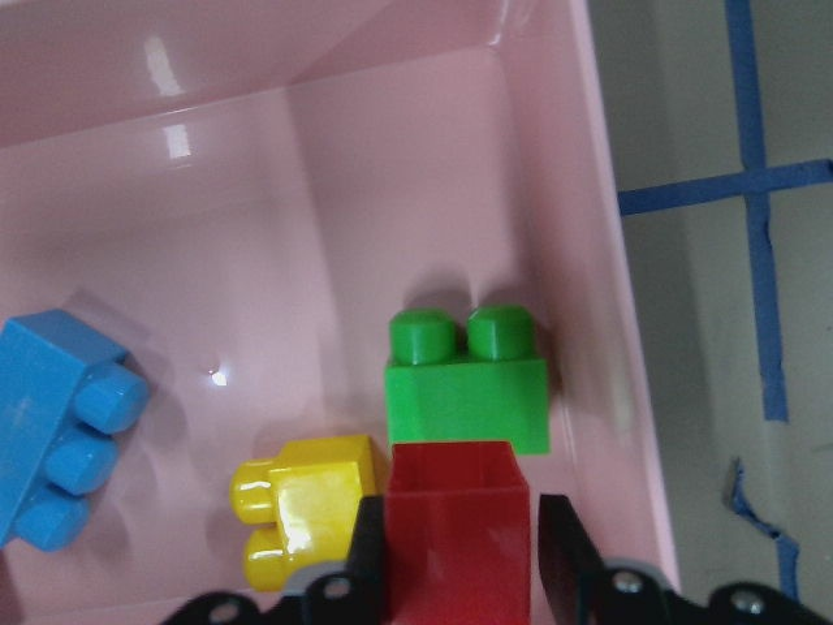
Operator question: is the yellow block seen at [305, 491] to the gripper's left in this view? (Y/N)
Y
What lateral offset do the fingertips have to make up to be aligned with the shiny plastic blue block seen at [68, 391]? (in mm)
left 154 millimetres
According to the camera on the gripper, do we move up or down to point at the shiny plastic blue block seen at [68, 391]?
up
Distance of the yellow block seen at [305, 491] from the lens? (in mm)
approximately 245 millimetres
